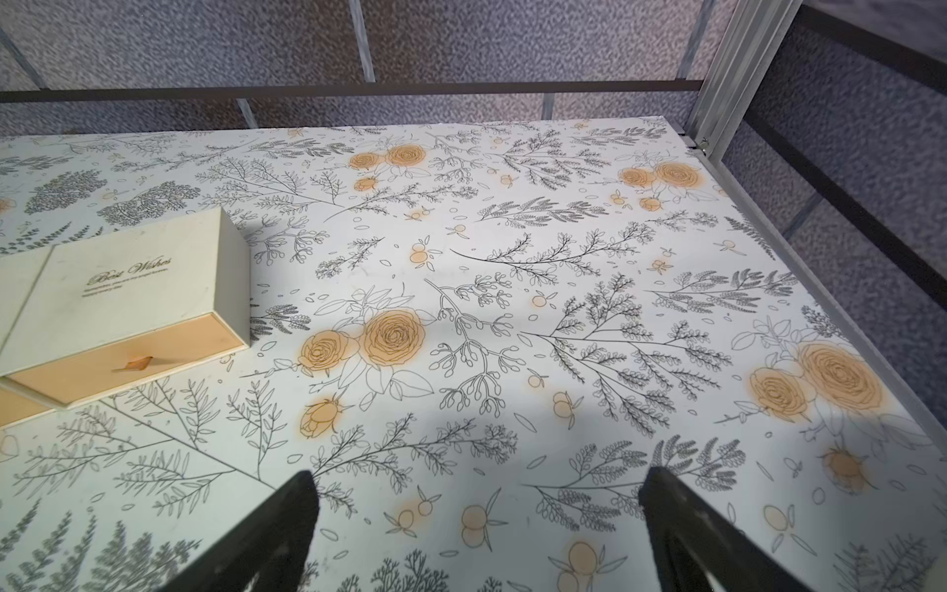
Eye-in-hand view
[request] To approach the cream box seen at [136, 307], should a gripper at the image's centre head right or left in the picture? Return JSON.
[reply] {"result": "left"}
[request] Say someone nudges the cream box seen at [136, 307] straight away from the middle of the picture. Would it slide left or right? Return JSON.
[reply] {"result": "left"}
